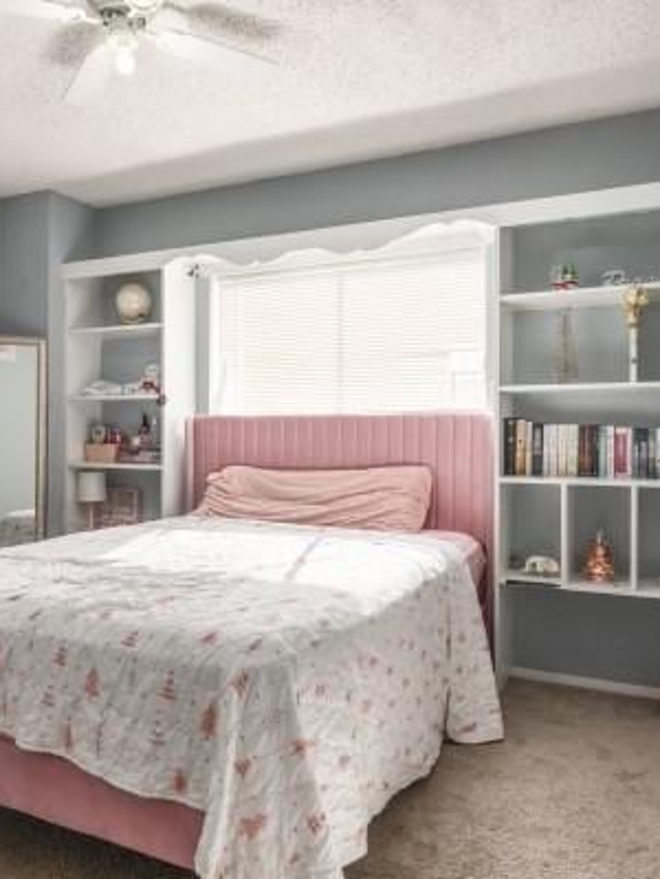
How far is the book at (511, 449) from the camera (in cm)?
323.2
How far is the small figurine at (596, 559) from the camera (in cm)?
313.1
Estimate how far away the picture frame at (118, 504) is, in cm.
443.0
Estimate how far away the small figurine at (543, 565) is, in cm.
321.0
